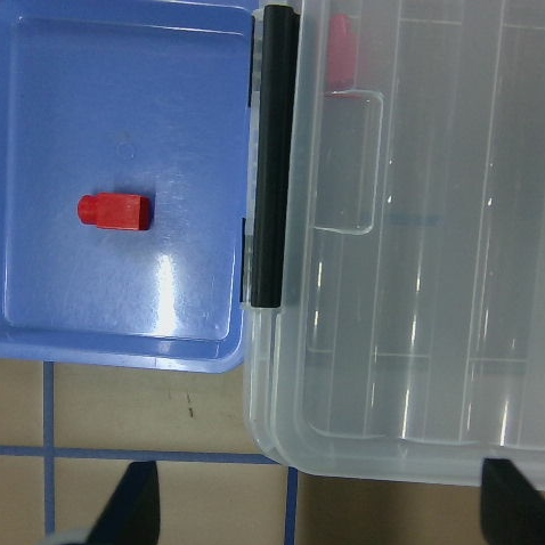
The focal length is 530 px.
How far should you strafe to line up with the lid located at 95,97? Left 18.4 cm
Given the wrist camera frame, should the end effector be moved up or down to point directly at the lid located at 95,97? Up
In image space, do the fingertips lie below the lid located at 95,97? Yes
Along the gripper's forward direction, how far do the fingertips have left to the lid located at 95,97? 34.2 cm
